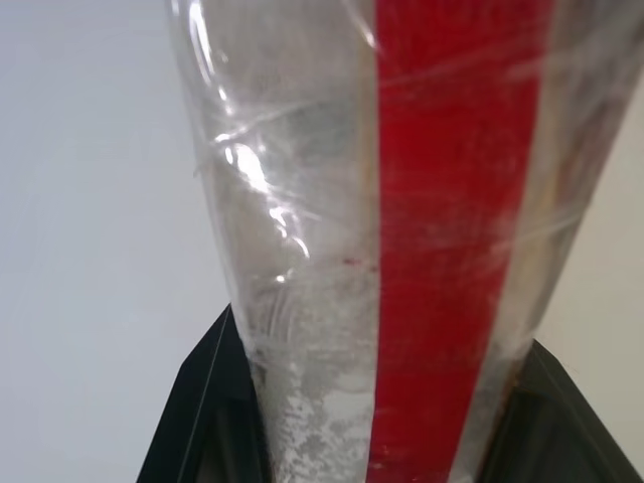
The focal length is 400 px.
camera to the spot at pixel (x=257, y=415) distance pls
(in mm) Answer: Roughly 65 mm.
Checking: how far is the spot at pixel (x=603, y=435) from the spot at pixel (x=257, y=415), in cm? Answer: Roughly 6.5 cm.
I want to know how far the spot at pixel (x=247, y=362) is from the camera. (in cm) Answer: Roughly 6.4 cm.
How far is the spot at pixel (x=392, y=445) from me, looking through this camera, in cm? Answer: Roughly 6.4 cm.
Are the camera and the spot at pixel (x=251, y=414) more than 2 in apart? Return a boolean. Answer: True
